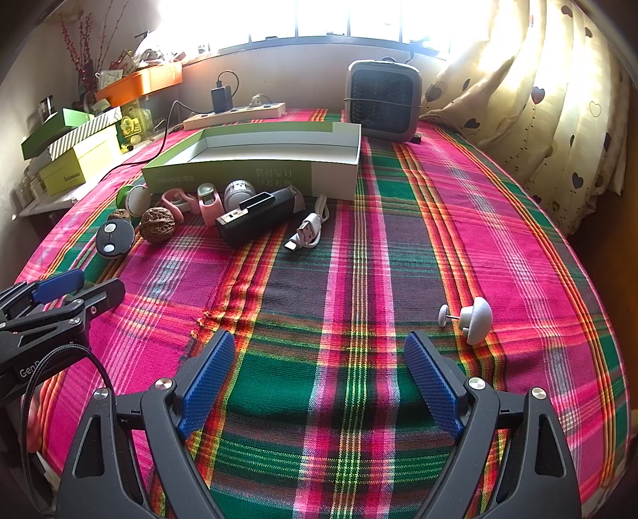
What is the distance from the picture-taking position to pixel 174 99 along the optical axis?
1.756 feet

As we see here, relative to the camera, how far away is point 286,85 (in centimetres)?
53.9

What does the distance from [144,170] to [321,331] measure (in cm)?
26.0

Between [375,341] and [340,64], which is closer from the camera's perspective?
[375,341]

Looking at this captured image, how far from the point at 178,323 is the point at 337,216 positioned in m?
0.141

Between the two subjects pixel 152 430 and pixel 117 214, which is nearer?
pixel 152 430

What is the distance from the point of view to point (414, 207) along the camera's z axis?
0.676 ft

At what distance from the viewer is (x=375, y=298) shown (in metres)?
0.140

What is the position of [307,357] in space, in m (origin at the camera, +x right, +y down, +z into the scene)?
(-0.005, 0.044, 0.114)

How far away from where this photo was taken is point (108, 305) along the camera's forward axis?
0.379 ft

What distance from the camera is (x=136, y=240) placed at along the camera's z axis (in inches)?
7.10

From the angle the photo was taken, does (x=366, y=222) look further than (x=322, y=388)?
Yes

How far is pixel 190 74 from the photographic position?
19.87 inches

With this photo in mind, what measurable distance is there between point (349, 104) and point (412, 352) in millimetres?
361

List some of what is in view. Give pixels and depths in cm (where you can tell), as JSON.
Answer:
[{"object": "black battery-like block", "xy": [259, 218], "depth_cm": 16.8}, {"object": "white mushroom-shaped knob", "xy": [475, 317], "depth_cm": 10.3}, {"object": "white USB cable", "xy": [309, 230]}, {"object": "empty green-and-white box", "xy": [255, 174], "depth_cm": 20.2}, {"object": "grey heater", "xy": [383, 102], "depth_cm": 29.1}]

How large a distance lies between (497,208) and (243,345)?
28.0 cm

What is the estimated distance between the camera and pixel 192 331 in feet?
0.402

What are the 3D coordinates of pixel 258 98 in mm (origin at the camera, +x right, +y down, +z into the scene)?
(-141, -407, 476)
